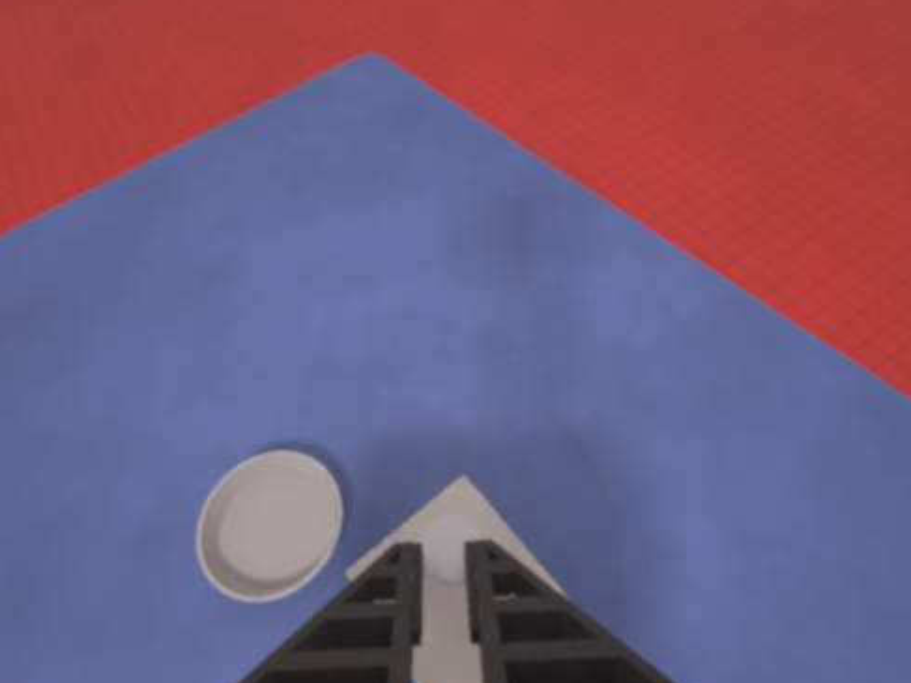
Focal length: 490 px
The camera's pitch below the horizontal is 59°.
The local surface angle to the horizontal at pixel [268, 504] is 0°.
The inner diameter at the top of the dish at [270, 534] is 2.0 inches.
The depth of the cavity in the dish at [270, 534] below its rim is 0.4 inches.
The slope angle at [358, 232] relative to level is 0°.
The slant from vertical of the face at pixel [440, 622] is 90°.
